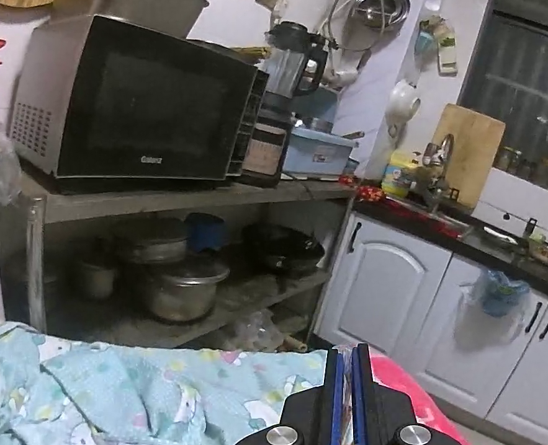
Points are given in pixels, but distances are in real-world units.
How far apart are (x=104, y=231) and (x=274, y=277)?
0.612 m

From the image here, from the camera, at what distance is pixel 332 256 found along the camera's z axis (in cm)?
152.1

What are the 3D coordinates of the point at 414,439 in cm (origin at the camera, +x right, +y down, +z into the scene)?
(2.8, 4.5, 6.6)

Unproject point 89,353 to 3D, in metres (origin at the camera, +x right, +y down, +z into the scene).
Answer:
(-0.259, 0.167, 0.459)

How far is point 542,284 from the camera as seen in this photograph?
1.081m

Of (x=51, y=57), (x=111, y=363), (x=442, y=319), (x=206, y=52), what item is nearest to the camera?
(x=111, y=363)

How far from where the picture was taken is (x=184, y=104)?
2.216ft

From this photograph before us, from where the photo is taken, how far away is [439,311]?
1312mm

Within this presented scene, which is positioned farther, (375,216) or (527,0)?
(527,0)

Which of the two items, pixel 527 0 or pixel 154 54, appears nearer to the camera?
pixel 154 54

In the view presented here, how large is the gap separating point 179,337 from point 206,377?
35.4cm

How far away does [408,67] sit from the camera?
1.672 metres

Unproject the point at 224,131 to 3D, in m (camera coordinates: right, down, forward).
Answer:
(-0.106, -0.190, 0.785)

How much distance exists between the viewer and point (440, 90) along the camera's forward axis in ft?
5.769

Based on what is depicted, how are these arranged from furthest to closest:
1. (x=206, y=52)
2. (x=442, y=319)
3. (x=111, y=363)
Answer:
(x=442, y=319)
(x=206, y=52)
(x=111, y=363)

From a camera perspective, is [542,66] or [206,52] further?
[542,66]

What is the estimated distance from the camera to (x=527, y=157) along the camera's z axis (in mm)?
1613

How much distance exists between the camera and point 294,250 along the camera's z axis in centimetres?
140.5

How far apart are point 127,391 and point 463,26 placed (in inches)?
82.54

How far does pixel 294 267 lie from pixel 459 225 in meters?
0.732

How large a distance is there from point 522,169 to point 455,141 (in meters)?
0.366

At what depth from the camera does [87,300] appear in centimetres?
88.9

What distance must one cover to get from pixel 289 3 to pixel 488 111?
3.961ft
